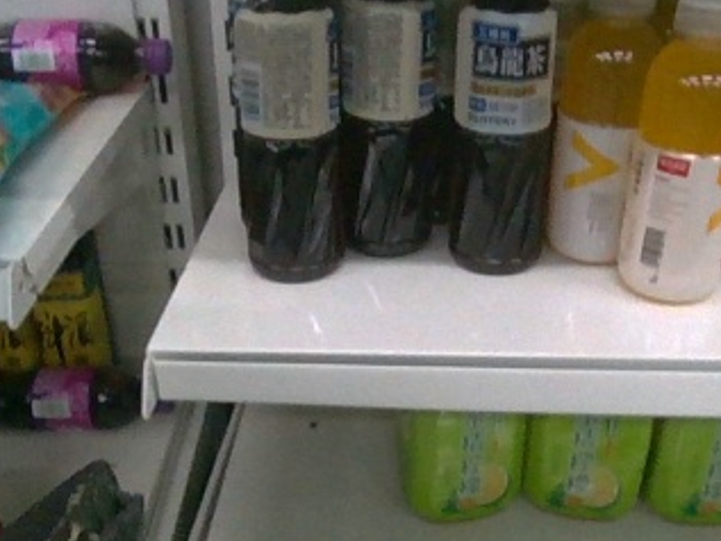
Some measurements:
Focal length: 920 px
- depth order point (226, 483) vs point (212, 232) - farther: point (226, 483)
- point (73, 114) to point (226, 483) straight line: 34 centimetres
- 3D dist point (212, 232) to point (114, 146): 11 centimetres
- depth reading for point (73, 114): 75 centimetres
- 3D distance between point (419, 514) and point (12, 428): 41 centimetres
